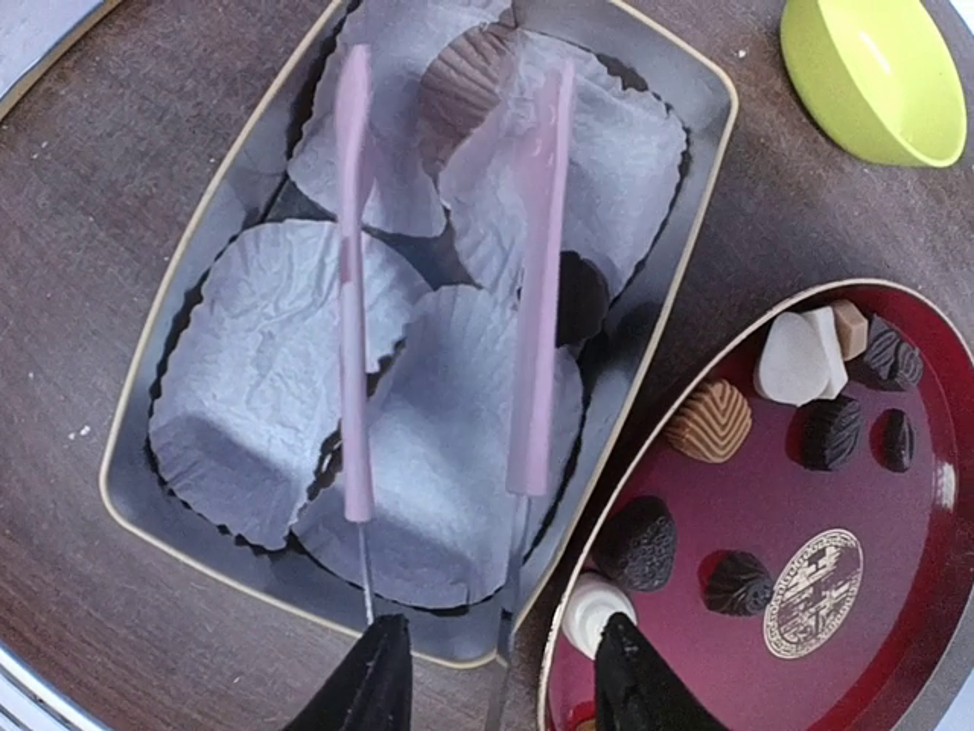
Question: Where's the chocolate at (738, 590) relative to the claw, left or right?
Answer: right

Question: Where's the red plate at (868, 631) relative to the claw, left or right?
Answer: right

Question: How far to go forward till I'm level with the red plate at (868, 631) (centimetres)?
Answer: roughly 7.4 cm

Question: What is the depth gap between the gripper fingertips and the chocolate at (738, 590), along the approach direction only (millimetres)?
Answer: roughly 61 mm

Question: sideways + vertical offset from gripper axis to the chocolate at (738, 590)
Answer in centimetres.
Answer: 9.4 cm to the right, 6.5 cm down

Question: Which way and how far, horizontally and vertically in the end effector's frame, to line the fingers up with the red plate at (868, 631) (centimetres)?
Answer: 21.4 cm to the right, 14.2 cm down

